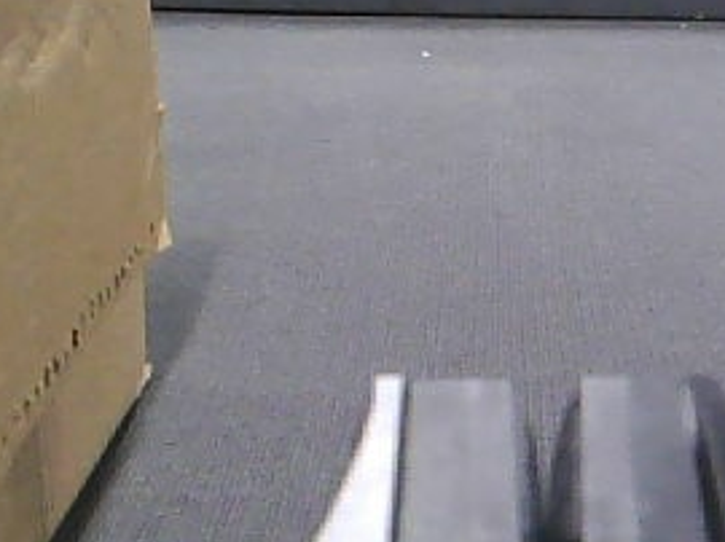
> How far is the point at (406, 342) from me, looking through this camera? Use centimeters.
51.8 centimeters
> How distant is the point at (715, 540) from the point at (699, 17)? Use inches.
37.9 inches
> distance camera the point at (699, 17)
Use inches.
39.3 inches
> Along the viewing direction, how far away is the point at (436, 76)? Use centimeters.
87.2 centimeters
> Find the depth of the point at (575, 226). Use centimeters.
61.8 centimeters
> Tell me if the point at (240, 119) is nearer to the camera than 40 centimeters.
no
